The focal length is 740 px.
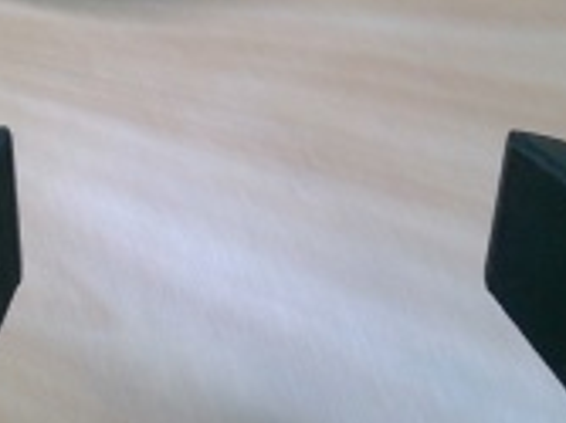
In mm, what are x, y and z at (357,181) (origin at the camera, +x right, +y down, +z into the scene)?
(17, -7, 175)

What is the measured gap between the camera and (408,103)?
7.43 inches

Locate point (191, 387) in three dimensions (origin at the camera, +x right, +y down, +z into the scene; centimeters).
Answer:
(-1.8, 3.4, 14.6)

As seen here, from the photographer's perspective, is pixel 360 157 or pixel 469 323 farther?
pixel 360 157

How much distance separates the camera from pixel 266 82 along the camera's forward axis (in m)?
0.19

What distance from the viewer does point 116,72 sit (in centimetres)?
19.7

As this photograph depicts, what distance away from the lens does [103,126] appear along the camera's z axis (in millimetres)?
185

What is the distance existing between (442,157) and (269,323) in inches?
2.31

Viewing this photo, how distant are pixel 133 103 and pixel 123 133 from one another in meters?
0.01

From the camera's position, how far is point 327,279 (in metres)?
0.16

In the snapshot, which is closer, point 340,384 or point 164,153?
point 340,384

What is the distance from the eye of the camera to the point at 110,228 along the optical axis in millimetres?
167

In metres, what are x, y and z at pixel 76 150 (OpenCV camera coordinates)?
(-0.052, -0.015, 0.181)

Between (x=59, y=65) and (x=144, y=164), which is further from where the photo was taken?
(x=59, y=65)

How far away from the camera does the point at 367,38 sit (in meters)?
0.20

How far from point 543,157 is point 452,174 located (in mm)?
80

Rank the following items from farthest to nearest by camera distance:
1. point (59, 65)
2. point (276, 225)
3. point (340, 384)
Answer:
point (59, 65), point (276, 225), point (340, 384)

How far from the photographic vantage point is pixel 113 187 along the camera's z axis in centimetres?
17.4

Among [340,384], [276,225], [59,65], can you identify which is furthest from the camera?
[59,65]

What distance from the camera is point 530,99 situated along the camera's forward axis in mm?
190

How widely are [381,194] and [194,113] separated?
52 millimetres

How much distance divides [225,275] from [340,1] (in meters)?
0.10

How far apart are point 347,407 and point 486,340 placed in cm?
3.1
